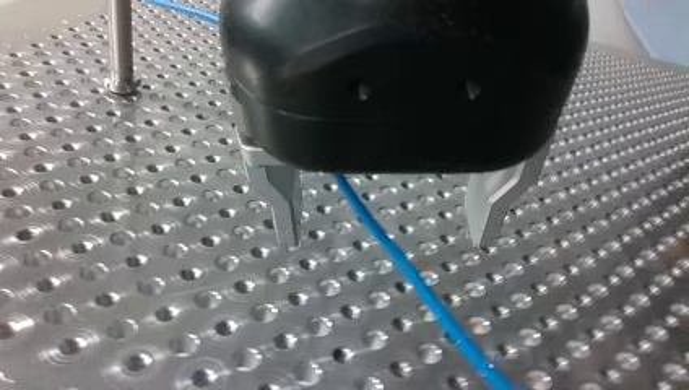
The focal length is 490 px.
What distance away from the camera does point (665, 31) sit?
2.636 feet

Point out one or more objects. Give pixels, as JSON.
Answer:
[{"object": "blue cable", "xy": [423, 288]}]

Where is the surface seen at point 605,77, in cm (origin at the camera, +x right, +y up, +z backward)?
(28.1, 14.7, -54.5)

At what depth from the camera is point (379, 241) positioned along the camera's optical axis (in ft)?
0.699

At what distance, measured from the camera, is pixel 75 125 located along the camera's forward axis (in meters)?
0.244

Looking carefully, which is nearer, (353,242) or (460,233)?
(353,242)

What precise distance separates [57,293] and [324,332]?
0.289 ft

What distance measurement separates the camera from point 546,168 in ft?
1.050

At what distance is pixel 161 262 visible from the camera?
18.2cm

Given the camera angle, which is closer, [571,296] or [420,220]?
[571,296]

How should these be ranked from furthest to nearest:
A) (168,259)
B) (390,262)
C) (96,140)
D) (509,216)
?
(509,216) → (96,140) → (390,262) → (168,259)

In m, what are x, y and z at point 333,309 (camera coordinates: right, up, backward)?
(-0.006, -0.036, -0.182)

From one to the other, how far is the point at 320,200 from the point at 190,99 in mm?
115

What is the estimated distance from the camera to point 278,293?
182mm

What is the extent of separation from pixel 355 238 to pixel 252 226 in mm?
45

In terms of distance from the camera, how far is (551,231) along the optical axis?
258mm

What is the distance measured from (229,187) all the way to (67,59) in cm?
16.0

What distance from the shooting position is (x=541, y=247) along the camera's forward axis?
245 mm
